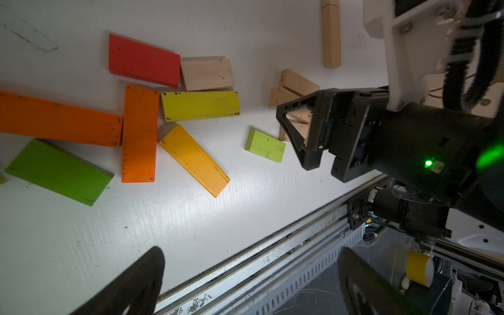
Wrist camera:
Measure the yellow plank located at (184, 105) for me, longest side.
I'd guess 87 mm.
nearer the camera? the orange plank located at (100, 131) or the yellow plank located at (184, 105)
The orange plank is nearer the lens.
